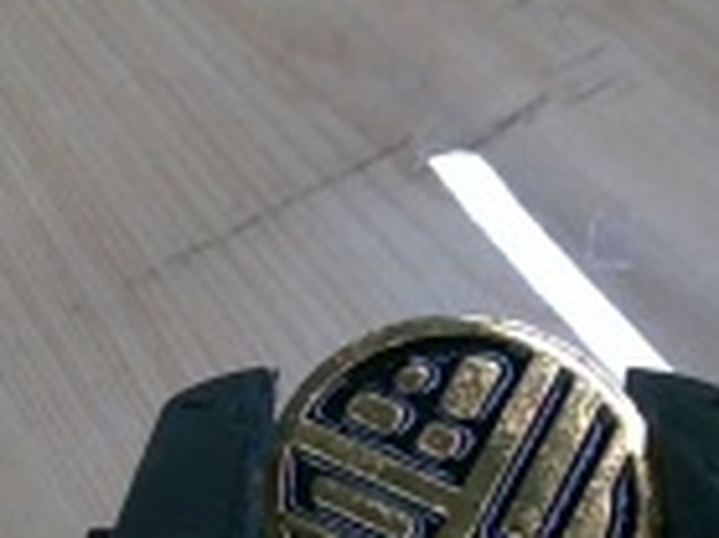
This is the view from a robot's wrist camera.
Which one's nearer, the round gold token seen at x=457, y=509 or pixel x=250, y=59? the round gold token seen at x=457, y=509
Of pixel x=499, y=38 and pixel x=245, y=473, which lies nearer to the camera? Pixel x=245, y=473, I think.
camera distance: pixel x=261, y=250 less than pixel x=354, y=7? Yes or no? Yes
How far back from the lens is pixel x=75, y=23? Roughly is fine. 250 mm from the camera.
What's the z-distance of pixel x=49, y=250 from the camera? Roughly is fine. I'd say 213 mm.
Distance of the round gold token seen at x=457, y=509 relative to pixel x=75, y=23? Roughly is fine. About 192 mm.
